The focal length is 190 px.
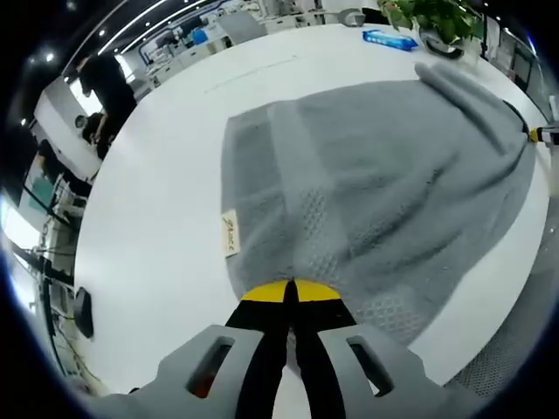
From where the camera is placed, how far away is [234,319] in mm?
68

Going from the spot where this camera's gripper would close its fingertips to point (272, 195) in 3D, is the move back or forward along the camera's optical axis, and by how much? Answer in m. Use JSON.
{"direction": "forward", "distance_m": 0.032}

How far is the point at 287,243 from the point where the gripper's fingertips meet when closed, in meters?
0.022

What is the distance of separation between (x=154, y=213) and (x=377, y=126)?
0.286m

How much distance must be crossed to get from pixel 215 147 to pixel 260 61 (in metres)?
0.334

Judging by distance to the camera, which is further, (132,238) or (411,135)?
(132,238)

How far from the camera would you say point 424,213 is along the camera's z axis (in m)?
0.120

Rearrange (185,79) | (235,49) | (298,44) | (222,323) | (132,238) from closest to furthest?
(222,323)
(132,238)
(298,44)
(185,79)
(235,49)

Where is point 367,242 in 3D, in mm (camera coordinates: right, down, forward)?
(58, 28, 121)

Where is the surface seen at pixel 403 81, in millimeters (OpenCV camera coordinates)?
(197, -204, 215)

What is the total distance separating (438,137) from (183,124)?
0.394 meters

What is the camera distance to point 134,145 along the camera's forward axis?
13.15 inches

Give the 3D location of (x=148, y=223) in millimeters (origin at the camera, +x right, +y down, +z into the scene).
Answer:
(-173, 26, 186)

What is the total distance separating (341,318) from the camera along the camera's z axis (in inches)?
2.62

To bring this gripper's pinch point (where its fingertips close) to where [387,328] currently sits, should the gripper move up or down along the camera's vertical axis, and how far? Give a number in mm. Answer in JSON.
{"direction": "down", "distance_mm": 33}

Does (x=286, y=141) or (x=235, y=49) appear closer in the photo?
(x=286, y=141)

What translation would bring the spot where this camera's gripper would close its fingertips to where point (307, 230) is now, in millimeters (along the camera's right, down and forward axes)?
(18, -30, 10)

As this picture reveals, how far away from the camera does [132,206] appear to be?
215 millimetres

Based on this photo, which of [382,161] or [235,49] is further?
[235,49]

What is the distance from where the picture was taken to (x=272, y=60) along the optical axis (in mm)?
356

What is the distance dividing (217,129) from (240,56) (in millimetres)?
460

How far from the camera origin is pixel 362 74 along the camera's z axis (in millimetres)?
242

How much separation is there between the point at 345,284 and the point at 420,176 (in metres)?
0.116

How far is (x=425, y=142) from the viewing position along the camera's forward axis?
0.151 m

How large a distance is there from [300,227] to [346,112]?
152 millimetres

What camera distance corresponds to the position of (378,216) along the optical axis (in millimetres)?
127

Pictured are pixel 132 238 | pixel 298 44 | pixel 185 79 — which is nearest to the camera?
pixel 132 238
